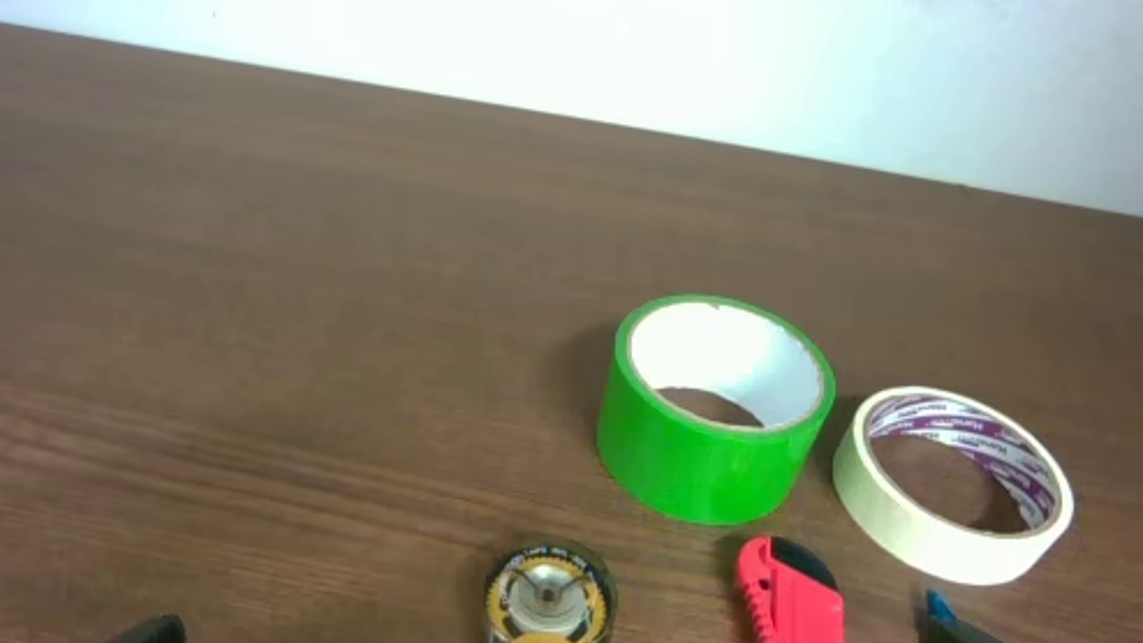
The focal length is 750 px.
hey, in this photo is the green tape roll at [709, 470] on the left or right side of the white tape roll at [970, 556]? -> left
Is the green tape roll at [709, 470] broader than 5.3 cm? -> yes
